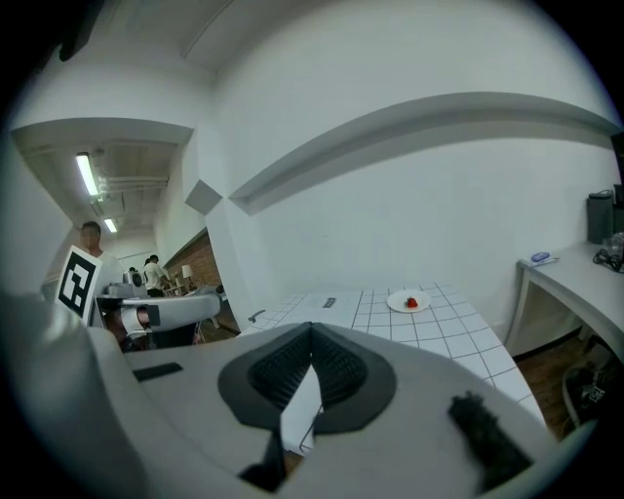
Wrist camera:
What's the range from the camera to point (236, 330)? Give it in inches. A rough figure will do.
The distance between the lens and point (236, 330) is 63 in.
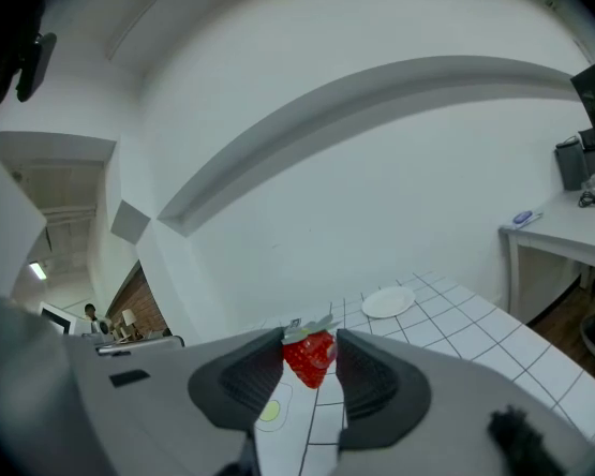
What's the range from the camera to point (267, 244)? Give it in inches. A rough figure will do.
The distance between the lens and point (267, 244) is 29 in.
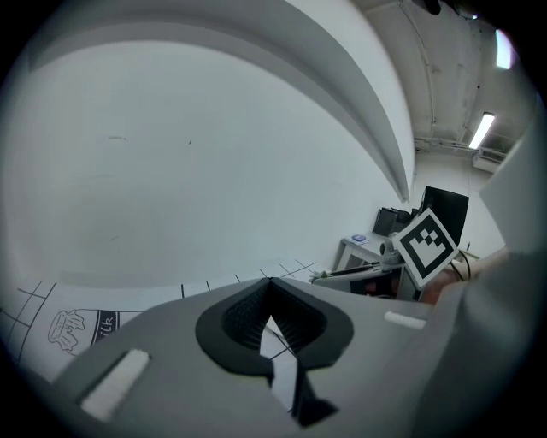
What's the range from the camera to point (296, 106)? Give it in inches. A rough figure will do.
The distance between the lens and point (296, 106) is 13 in.
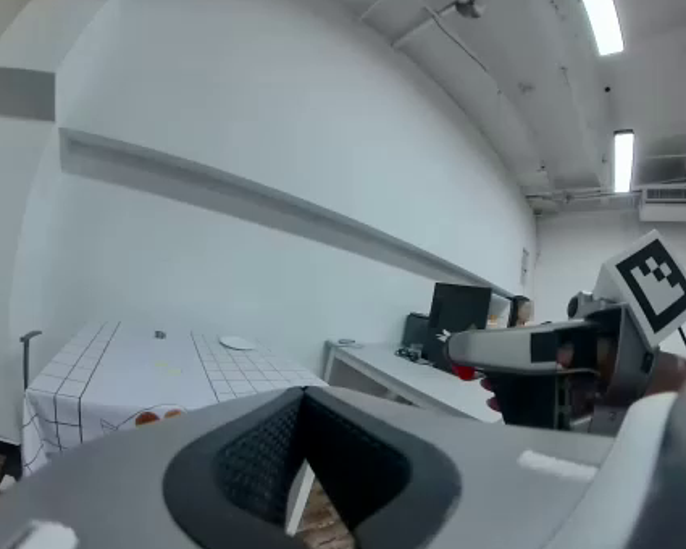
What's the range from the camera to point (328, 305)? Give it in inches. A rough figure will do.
The distance between the lens and point (328, 305) is 57 in.
